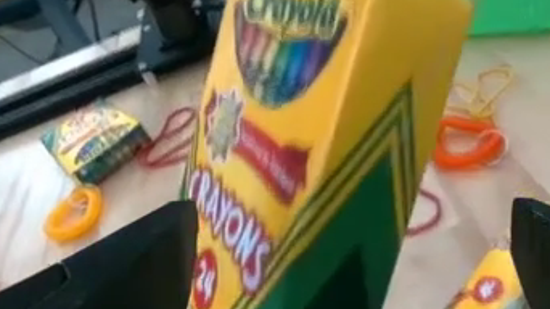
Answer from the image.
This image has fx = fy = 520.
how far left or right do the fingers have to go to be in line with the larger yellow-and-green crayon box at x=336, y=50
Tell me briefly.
Close to 0.5cm left.
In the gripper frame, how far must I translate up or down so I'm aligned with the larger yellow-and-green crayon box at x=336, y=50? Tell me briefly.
I'd say 3.6cm up.
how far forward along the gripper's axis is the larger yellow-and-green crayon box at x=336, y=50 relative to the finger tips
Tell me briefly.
Still 0.6cm.
